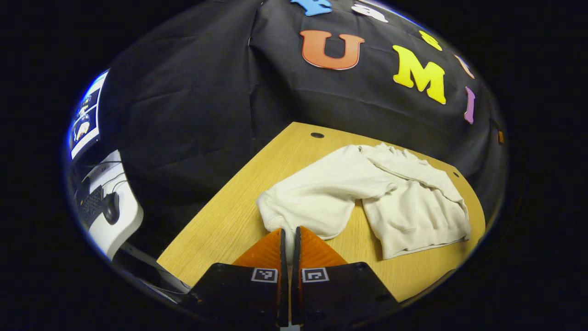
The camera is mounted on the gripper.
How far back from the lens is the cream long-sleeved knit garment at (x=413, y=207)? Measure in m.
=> approx. 0.193 m
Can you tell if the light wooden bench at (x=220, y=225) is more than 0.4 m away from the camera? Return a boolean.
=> false
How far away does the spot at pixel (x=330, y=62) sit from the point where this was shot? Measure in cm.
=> approx. 48.1 cm
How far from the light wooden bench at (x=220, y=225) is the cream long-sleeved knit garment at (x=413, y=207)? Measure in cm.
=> approx. 32.6 cm
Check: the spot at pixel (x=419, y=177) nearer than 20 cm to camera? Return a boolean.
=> false
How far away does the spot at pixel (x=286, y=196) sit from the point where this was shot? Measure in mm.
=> approx. 220 mm
